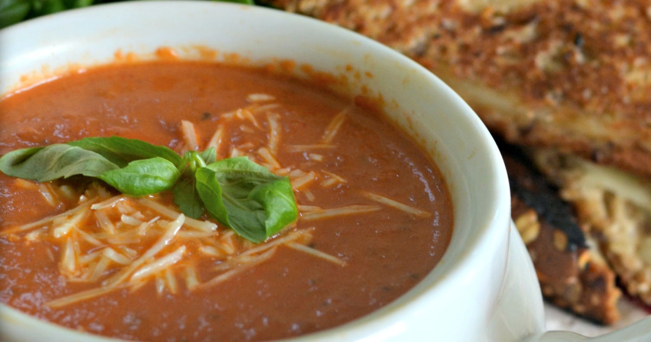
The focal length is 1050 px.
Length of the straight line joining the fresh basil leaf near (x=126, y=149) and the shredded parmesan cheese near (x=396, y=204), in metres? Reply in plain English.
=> The fresh basil leaf near (x=126, y=149) and the shredded parmesan cheese near (x=396, y=204) sit about 0.05 m from each other.
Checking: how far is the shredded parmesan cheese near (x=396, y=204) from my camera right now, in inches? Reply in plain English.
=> Measured from the camera, the shredded parmesan cheese near (x=396, y=204) is 8 in away.
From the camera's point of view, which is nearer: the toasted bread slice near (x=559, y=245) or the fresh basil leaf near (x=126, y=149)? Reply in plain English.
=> Of the toasted bread slice near (x=559, y=245) and the fresh basil leaf near (x=126, y=149), nearest the camera position is the fresh basil leaf.
